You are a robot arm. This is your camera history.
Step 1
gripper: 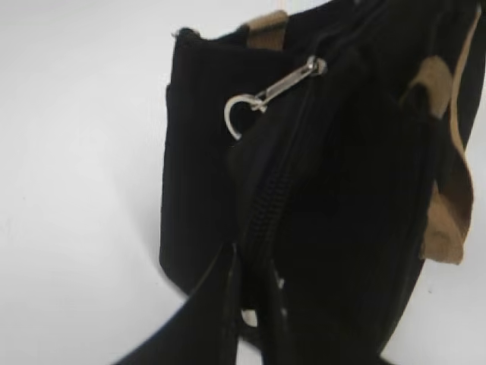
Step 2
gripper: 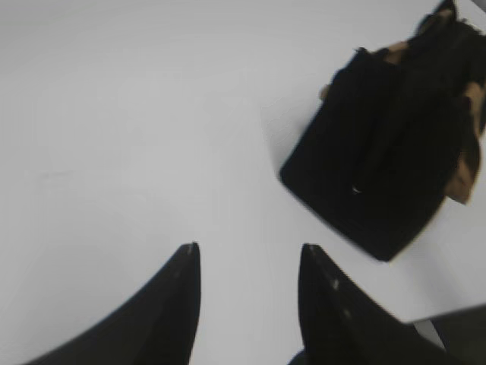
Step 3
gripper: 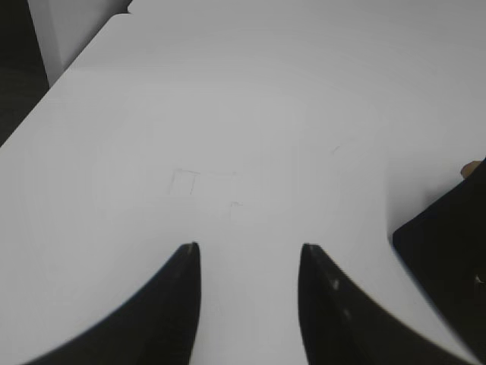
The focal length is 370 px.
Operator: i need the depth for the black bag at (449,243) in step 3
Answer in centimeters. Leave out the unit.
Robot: 32.7
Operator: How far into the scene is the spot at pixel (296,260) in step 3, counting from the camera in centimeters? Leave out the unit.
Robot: 35.6
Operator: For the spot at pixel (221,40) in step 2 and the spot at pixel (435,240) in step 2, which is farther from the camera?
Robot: spot at pixel (221,40) in step 2
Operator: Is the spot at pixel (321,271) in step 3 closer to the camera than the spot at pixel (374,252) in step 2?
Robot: Yes.
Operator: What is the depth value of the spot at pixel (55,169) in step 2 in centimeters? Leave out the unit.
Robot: 37.6
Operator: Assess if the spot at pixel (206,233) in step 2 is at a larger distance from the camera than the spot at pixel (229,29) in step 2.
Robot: No.
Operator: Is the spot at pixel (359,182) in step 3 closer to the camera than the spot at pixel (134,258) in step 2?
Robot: No.
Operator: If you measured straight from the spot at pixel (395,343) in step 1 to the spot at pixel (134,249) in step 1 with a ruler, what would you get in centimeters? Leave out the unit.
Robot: 18.5
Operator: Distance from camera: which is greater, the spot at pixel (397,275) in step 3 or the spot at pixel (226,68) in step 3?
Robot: spot at pixel (226,68) in step 3
